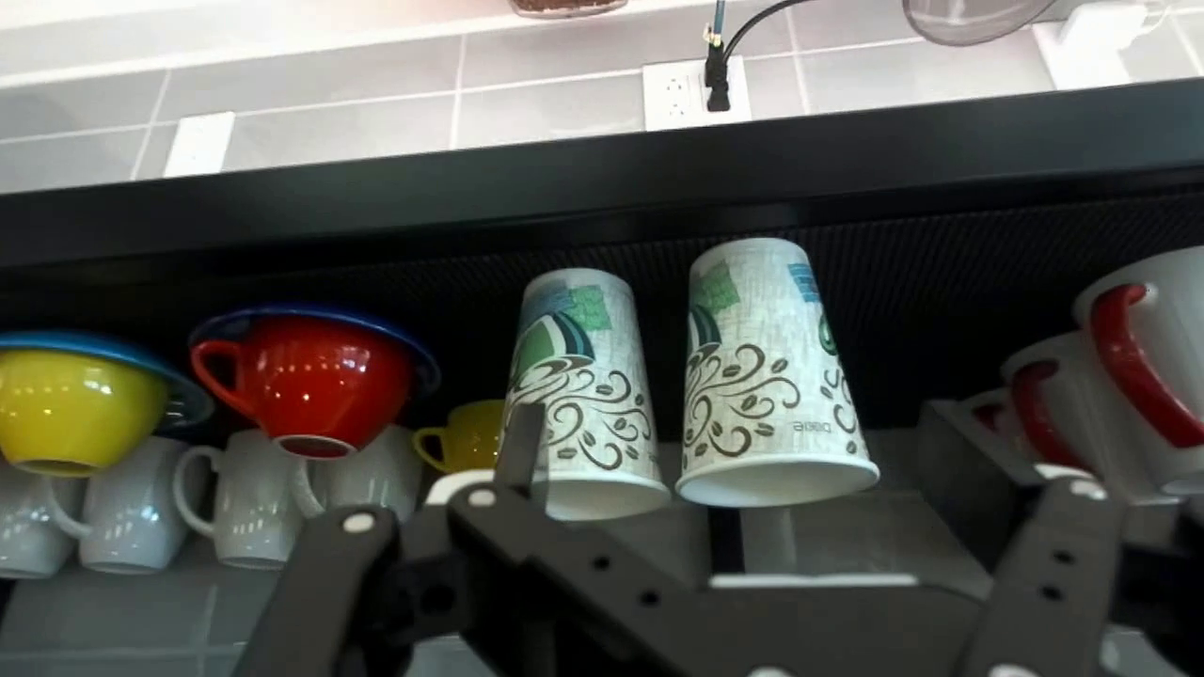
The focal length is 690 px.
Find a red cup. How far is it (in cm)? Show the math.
Pixel: (330, 381)
Edge pixels: (283, 447), (316, 317)
Size in pixels = sqrt((316 - 283)**2 + (447 - 317)**2) = 134 px
Actual size ~ 7.6 cm
Depth = focal length * actual size / size in pixels = 690 * 7.6 / 134 = 39.1 cm
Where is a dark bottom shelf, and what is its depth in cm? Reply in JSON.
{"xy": [603, 179], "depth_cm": 31.8}
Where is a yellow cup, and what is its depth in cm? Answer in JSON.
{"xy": [81, 403], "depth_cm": 38.3}
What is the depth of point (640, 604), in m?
0.08
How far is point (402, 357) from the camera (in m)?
0.39
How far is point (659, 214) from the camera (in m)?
0.31
